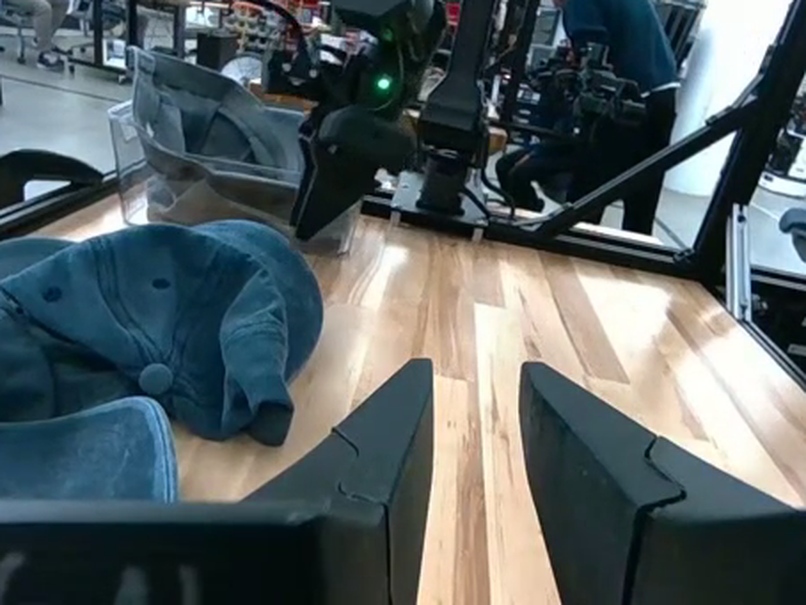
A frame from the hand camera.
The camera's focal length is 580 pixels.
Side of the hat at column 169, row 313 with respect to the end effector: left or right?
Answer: left
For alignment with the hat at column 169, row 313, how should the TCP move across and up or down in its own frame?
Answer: 17.4cm to the left, 7.7cm down
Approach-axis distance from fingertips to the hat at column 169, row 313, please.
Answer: 22.8cm
